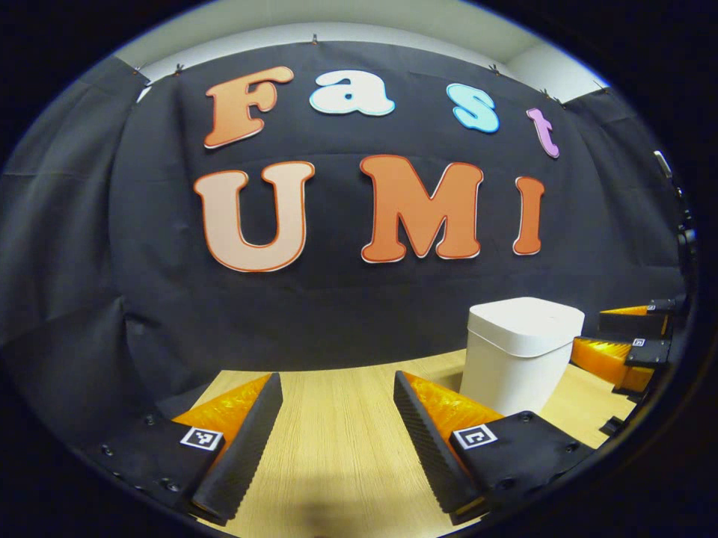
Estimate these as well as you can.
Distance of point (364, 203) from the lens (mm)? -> 518 mm
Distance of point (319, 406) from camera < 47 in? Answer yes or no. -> yes
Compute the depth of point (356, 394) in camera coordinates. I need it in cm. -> 53.4 cm
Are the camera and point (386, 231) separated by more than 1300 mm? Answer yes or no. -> no
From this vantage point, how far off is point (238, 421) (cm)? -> 7.5 cm
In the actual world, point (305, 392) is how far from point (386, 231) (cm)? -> 50.6 cm
